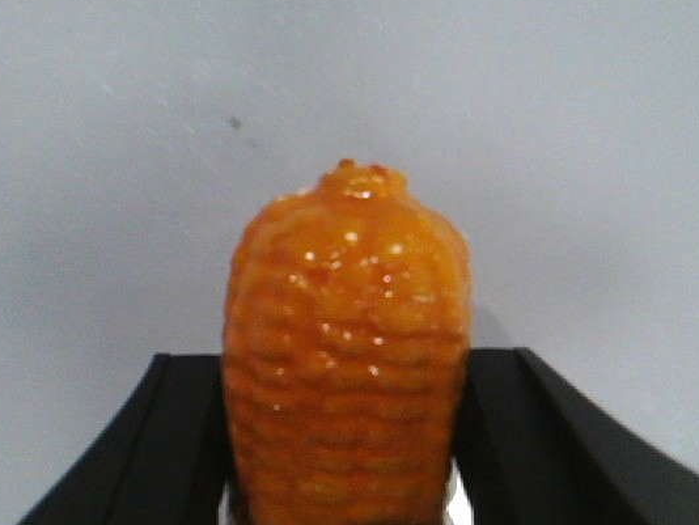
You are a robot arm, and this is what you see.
What's the z-distance of the spot at <426, 198> from the camera? Tell me briefly.

Roughly 15.8cm.

Of the spot at <79, 461> and the spot at <427, 168>, which has the smaller depth? Tell me briefly.

The spot at <79, 461> is the nearer one.

In this picture, how far from the camera is the spot at <419, 1>? Tell me briefly.

Approximately 15.2cm.

What's the range from the camera to the spot at <499, 424>? Tell me briefly.

Roughly 9.4cm.

what is distance between the spot at <427, 168> and the spot at <499, 424>
Tell me briefly.

It comes to 7.8cm.

Find out if the spot at <498, 445> is farther than 18cm from the camera
(yes/no)

no

The spot at <426, 198> is how far from the spot at <498, 445>? Tell me briefly.

~7.9cm

